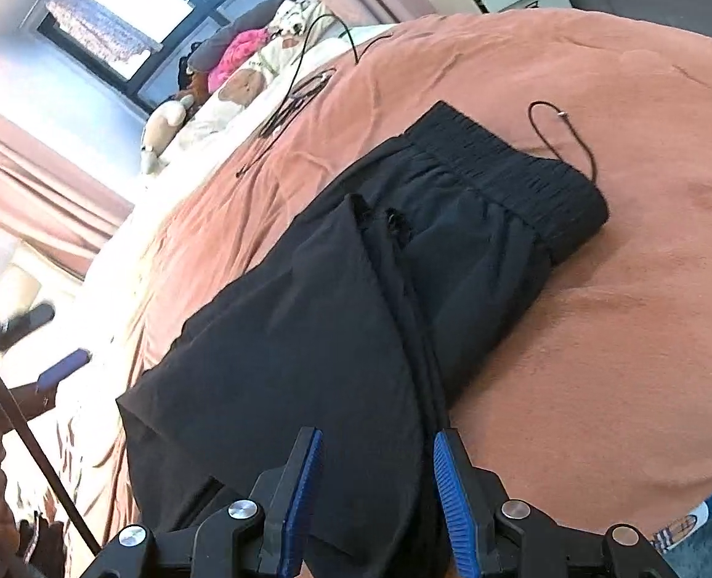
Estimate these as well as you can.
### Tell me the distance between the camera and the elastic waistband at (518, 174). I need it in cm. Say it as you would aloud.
Twenty centimetres.

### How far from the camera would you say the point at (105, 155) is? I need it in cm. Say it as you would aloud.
One hundred forty-eight centimetres.

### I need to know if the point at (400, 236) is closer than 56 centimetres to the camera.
Yes.

